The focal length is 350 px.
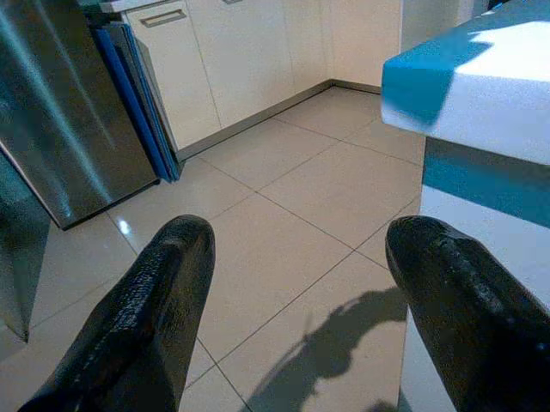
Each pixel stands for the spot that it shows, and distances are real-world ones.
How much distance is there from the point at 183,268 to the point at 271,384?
0.895 m

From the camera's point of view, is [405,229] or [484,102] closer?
[405,229]

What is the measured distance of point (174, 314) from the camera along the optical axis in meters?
0.069

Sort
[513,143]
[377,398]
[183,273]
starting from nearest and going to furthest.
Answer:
[183,273]
[513,143]
[377,398]

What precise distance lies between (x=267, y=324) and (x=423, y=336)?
958 mm

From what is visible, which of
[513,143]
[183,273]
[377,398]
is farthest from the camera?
[377,398]

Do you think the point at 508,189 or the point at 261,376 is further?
the point at 261,376

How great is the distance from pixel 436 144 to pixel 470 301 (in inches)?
6.28

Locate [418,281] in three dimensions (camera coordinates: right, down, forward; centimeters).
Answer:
(3.5, 1.9, 8.3)

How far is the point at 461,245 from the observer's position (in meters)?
0.075

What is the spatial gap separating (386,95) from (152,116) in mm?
1540

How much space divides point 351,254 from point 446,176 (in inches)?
37.33

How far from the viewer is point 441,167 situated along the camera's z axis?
0.680 ft

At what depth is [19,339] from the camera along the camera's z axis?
111.0 cm

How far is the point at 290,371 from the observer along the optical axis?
87.2 centimetres

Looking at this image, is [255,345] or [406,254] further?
[255,345]

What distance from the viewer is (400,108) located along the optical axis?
0.190 m

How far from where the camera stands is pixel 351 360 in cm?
86.0

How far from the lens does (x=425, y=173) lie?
0.719 ft

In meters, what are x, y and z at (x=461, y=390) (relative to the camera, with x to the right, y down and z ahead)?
(0.038, 0.038, 0.070)

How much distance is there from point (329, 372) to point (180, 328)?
88.4 centimetres

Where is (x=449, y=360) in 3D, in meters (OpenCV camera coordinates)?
(0.037, 0.033, 0.072)

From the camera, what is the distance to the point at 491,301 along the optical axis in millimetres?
61
